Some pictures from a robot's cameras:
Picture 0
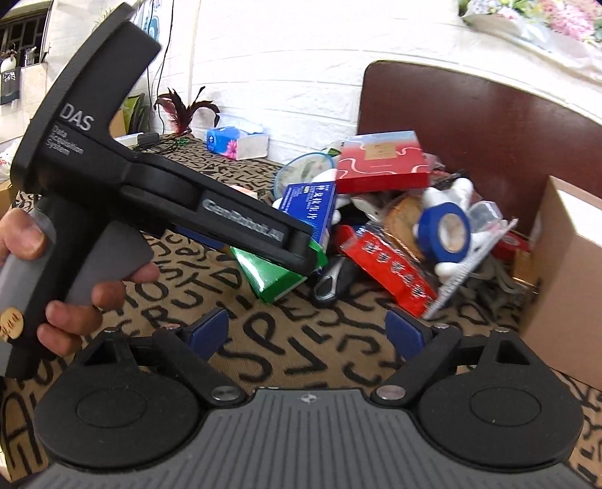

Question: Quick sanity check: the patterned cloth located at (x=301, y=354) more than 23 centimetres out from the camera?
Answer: no

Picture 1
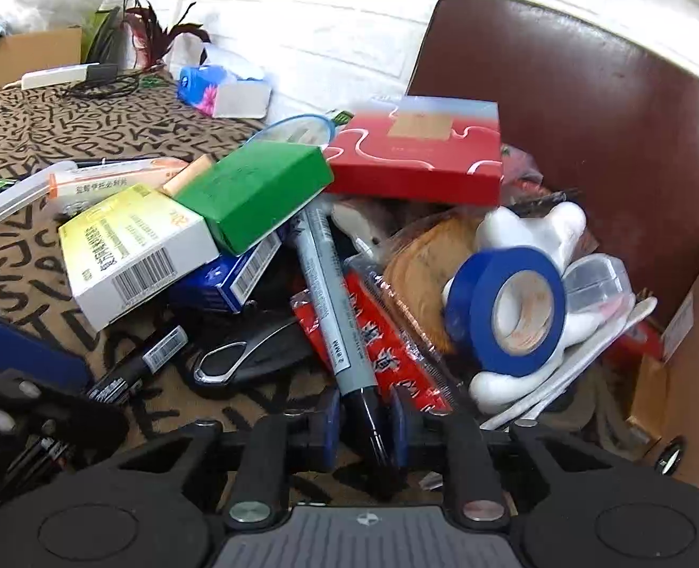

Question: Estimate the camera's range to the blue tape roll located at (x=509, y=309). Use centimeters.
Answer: 15.6

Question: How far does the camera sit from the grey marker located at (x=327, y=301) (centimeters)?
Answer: 16.5

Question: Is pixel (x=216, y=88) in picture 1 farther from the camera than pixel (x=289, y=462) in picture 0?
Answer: yes

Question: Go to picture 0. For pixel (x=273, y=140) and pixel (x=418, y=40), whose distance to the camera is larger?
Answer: pixel (x=273, y=140)

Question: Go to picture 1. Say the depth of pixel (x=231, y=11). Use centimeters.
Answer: 57.4

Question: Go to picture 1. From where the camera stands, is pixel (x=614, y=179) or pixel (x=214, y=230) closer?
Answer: pixel (x=214, y=230)

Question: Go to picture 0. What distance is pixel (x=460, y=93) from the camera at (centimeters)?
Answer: 36.0

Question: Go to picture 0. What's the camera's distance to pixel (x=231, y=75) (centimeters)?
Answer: 66.8

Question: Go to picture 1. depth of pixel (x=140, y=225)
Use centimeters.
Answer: 17.0

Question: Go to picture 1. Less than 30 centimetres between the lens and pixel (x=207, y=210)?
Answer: yes

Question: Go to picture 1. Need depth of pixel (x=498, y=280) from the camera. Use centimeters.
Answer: 15.3

